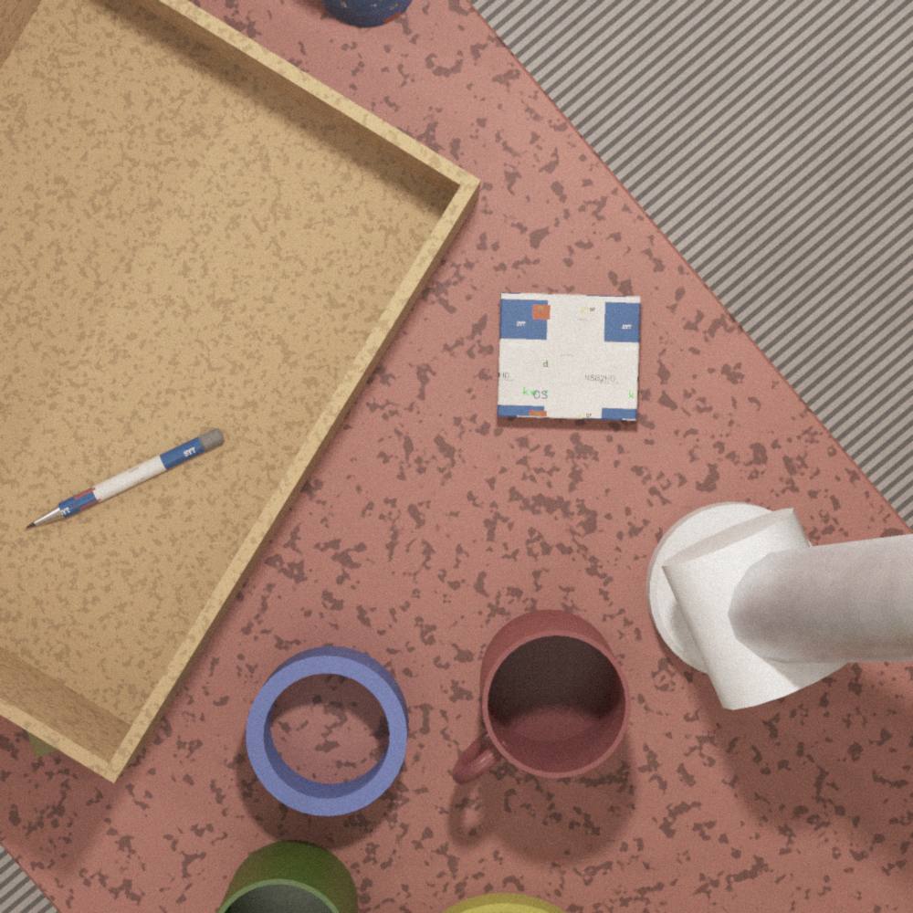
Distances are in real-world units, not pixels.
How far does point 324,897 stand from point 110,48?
0.530 meters

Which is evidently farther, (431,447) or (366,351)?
(431,447)

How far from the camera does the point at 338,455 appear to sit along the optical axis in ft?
4.441

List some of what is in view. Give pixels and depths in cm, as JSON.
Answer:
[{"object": "pen", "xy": [132, 477], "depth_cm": 134.1}]

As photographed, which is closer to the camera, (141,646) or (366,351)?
(366,351)

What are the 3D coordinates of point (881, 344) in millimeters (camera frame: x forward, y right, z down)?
(2008, 391, -103)

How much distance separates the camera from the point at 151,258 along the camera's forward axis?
4.417 feet

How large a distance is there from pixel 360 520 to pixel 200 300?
168 millimetres

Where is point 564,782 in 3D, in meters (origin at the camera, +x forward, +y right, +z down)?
(1.361, 0.068, 0.204)

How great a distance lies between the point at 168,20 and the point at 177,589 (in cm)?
34.8

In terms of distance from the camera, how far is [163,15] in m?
1.306

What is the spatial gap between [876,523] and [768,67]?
757 millimetres

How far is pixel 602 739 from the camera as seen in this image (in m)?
1.290

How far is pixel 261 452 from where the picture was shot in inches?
53.18

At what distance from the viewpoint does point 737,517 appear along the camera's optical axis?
4.331 ft

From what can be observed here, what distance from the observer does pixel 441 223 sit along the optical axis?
122.9cm

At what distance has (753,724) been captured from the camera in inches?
53.54
